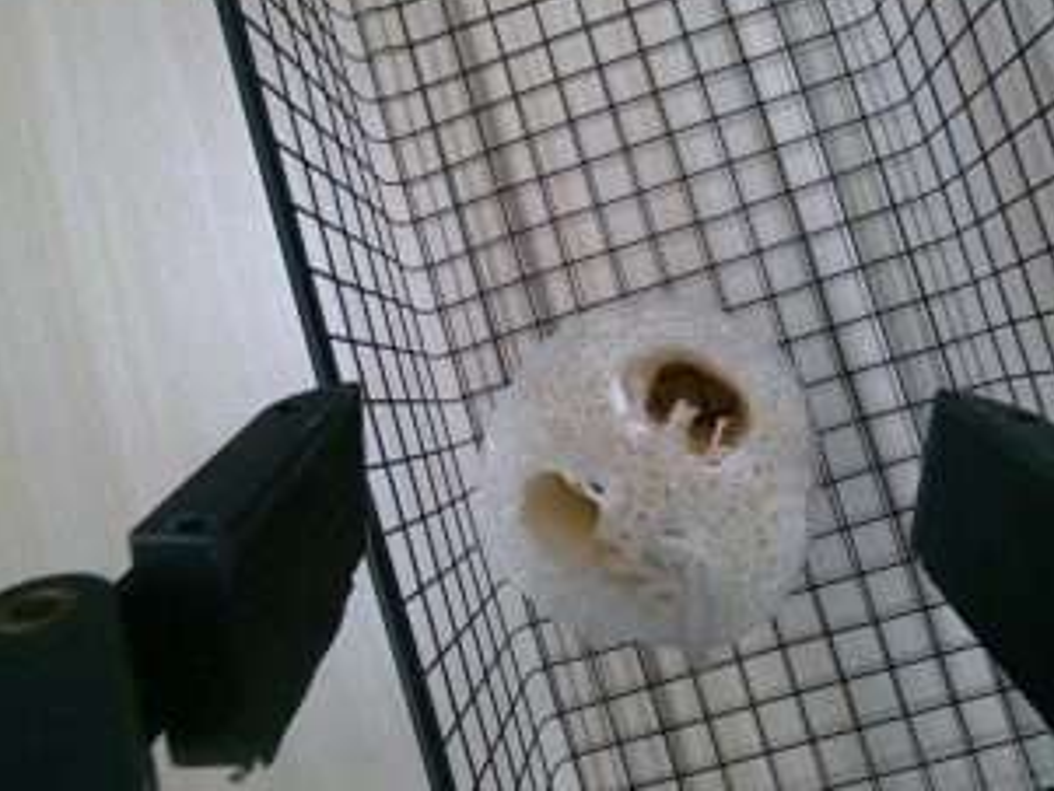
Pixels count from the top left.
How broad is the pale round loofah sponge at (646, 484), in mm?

Approx. 58 millimeters

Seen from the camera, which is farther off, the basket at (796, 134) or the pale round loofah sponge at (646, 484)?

The basket

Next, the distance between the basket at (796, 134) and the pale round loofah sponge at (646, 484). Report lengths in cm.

Approx. 12.7 centimeters

